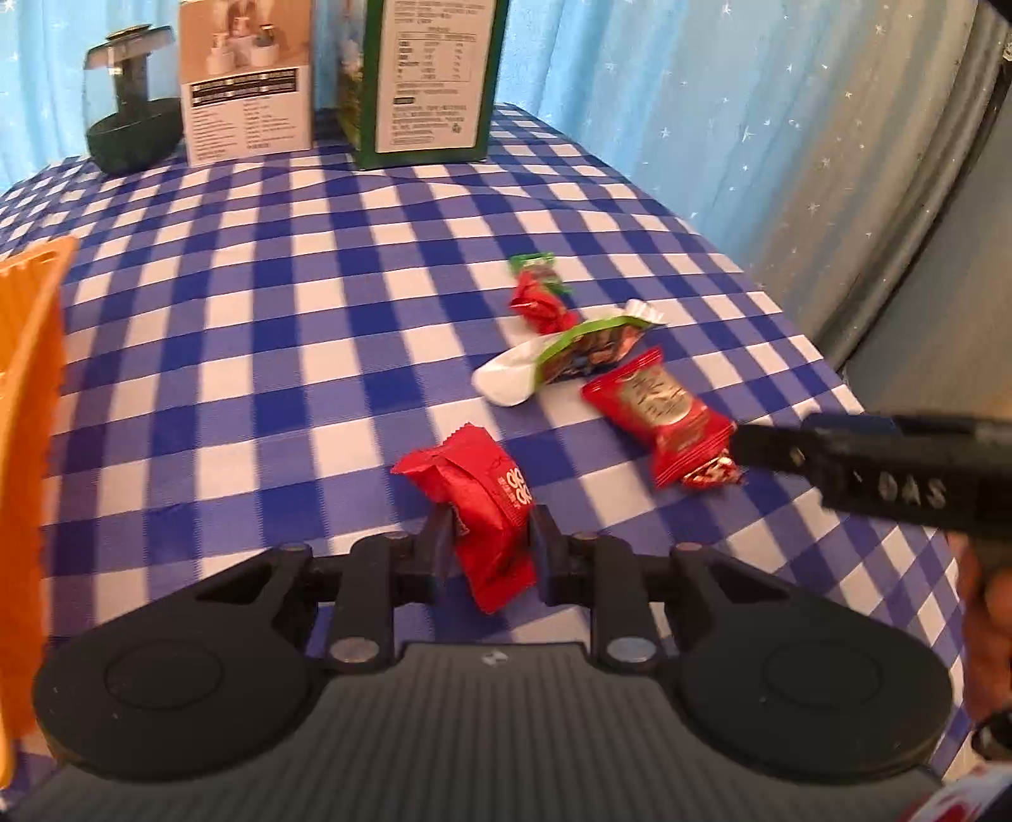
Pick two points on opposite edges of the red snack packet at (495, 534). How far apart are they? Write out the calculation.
True span ≈ 5.8 cm
Endpoints: (439, 444), (529, 587)
Span in the image = √((529 − 439)² + (587 − 444)²) = 169 px
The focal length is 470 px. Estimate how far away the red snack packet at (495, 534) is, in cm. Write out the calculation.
Distance from the camera = focal length × true span ÷ span in the image = 470 × 5.8 ÷ 169 = 16.1 cm
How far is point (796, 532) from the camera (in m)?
0.204
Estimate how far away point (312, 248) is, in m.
0.289
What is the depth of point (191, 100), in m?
0.318
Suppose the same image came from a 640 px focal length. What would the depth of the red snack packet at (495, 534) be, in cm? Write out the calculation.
Distance from the camera = focal length × true span ÷ span in the image = 640 × 5.8 ÷ 169 = 22.0 cm
